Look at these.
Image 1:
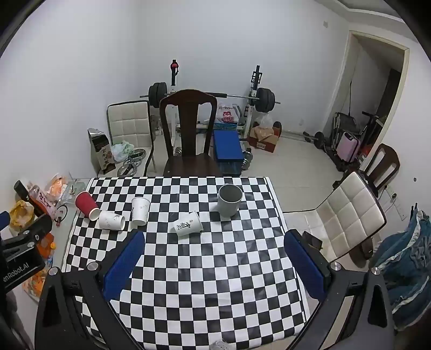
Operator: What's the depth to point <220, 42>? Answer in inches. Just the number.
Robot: 59.6
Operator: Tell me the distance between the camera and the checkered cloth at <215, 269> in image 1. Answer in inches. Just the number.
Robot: 19.4
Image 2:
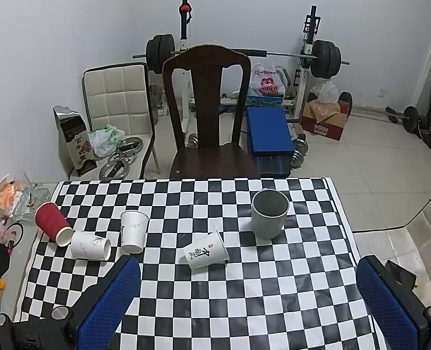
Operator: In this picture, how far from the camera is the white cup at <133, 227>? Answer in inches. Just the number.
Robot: 23.3
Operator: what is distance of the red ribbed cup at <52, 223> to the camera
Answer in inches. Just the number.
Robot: 23.3
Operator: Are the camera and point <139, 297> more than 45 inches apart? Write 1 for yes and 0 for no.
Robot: 0
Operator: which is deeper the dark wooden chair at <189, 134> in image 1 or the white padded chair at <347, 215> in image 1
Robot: dark wooden chair
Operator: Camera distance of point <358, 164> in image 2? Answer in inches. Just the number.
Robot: 75.3
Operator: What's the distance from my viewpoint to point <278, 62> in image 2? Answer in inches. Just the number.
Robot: 85.8
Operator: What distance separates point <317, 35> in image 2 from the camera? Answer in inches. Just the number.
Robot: 77.2
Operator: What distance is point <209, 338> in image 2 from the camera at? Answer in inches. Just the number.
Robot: 18.1
